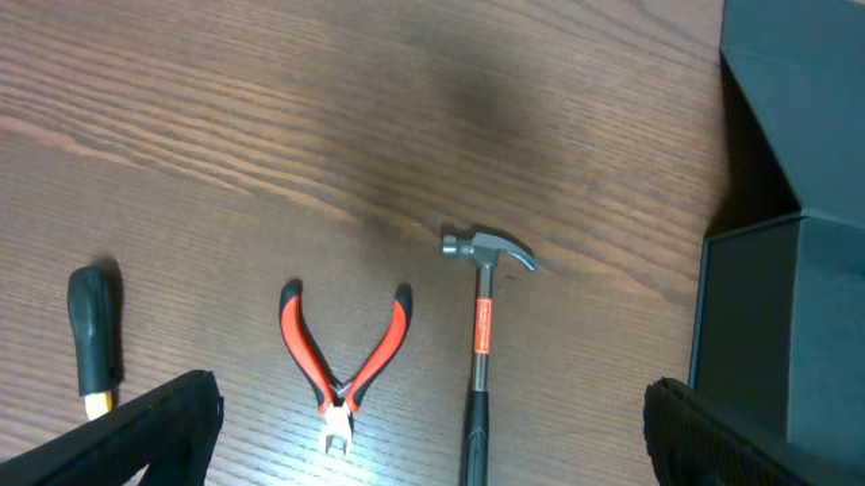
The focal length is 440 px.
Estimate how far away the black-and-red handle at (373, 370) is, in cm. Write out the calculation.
Real span ≈ 8.1 cm
Edges: (353, 412), (410, 294)
Span in the image = √((410 − 353)² + (412 − 294)²) = 131 px
Depth = focal length × real span ÷ span in the image = 440 × 8.1 ÷ 131 = 27.2 cm
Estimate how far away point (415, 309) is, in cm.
29.6
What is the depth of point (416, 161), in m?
0.314
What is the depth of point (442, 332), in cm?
29.4
